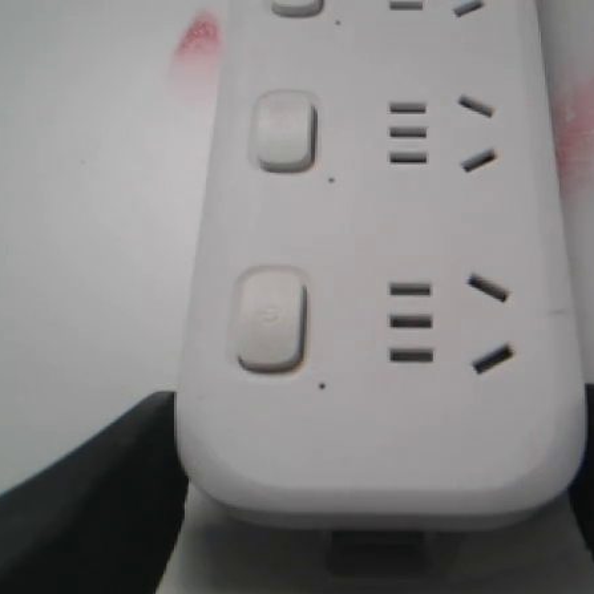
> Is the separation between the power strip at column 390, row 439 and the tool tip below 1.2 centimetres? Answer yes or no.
no
